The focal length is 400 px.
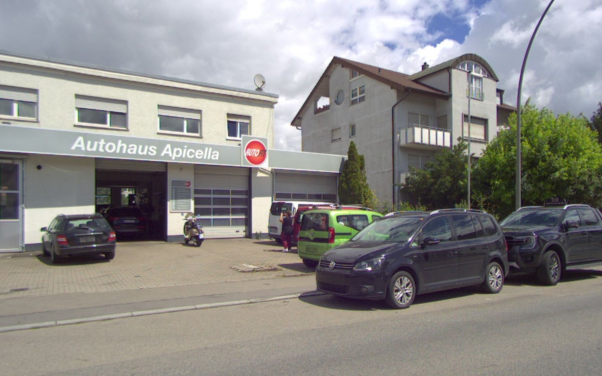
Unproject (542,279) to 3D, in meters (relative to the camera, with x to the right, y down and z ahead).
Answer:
(5.45, 2.00, 9.07)

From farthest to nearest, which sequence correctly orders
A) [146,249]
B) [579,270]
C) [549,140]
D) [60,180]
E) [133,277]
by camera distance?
[549,140] > [60,180] > [146,249] > [579,270] > [133,277]

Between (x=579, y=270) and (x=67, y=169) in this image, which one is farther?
(x=67, y=169)

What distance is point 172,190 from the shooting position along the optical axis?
18.2 meters

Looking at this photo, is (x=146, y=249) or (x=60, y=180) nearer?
(x=146, y=249)

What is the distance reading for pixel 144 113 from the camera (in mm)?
17688

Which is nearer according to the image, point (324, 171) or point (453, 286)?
point (453, 286)

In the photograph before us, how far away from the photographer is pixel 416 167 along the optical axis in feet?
78.0

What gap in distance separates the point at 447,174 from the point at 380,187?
587 centimetres

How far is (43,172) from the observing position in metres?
15.5

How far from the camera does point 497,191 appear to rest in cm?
2090

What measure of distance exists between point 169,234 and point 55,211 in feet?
15.1

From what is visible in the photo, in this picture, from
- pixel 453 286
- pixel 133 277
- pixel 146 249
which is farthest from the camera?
pixel 146 249

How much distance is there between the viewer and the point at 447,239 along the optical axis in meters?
7.50

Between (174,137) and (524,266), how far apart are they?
14875 millimetres

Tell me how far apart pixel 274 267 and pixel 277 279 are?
2.26 m

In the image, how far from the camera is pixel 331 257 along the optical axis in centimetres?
687

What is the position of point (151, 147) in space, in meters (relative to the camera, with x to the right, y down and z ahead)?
(-6.41, -1.68, 16.88)

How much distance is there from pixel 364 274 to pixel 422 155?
2332cm

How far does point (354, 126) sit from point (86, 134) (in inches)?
753

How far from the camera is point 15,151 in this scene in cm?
1481

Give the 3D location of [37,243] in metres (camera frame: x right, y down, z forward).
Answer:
(-10.44, 2.13, 15.31)

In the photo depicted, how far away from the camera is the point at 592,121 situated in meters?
23.5
